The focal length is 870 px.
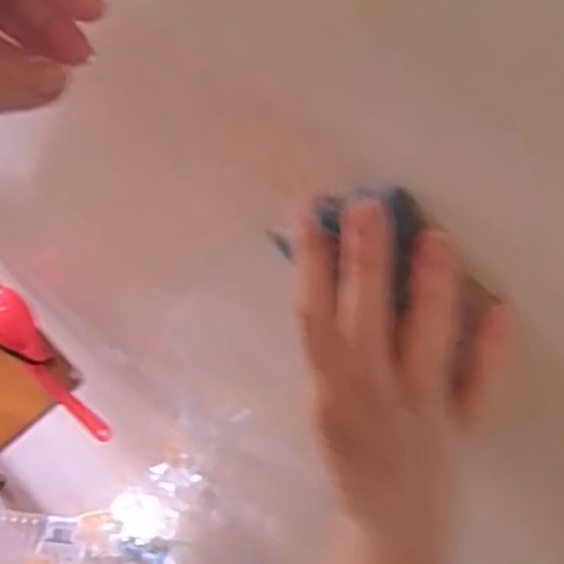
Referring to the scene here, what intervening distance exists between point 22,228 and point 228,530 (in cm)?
56.4

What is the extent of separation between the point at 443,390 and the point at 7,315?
0.671 meters

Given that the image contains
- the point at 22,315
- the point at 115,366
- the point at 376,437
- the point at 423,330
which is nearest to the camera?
the point at 423,330

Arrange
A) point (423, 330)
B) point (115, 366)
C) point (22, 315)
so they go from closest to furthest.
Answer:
point (423, 330) < point (22, 315) < point (115, 366)

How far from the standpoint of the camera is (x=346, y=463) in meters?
0.414

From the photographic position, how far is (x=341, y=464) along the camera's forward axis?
0.415 meters

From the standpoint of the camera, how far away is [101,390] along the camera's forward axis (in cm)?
126.4

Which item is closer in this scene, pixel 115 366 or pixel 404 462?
pixel 404 462

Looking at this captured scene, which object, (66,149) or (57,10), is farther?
(66,149)

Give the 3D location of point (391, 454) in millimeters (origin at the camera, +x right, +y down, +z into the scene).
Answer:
(51, 81, 407)

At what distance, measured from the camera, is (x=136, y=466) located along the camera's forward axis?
4.410 ft

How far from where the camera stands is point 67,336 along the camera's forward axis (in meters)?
1.196

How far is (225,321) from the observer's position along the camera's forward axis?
3.972ft

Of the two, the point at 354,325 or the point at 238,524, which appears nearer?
the point at 354,325

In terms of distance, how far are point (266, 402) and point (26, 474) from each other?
0.450 metres

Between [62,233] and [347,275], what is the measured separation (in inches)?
29.28

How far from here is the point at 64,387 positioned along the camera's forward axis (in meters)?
0.937

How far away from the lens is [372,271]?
358 millimetres

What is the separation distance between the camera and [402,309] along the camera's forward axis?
0.365 meters

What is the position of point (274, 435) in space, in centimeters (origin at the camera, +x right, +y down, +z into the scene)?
(-1.1, 23.2, 130.7)

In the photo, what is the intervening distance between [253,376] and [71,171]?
0.436 m

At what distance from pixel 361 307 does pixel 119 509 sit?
3.368ft

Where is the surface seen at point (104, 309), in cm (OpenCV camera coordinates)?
(-23.3, 3.6, 113.7)
